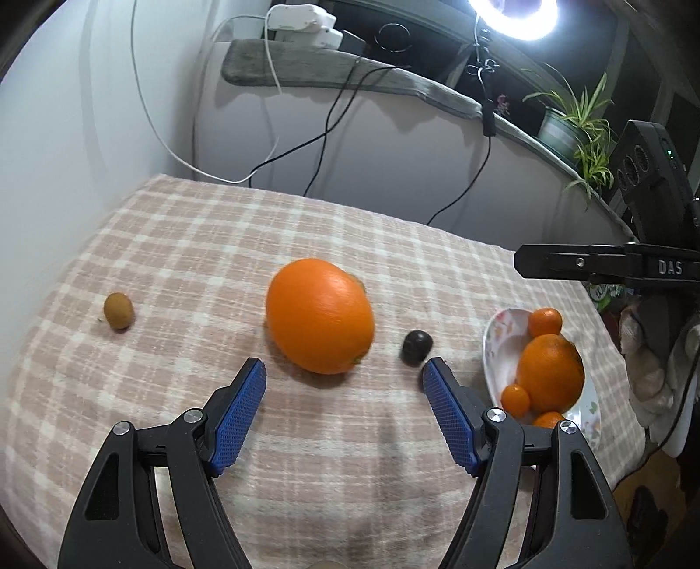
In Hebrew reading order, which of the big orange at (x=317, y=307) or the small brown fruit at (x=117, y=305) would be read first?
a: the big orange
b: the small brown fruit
a
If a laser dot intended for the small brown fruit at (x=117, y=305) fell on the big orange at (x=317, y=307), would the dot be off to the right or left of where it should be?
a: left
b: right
b
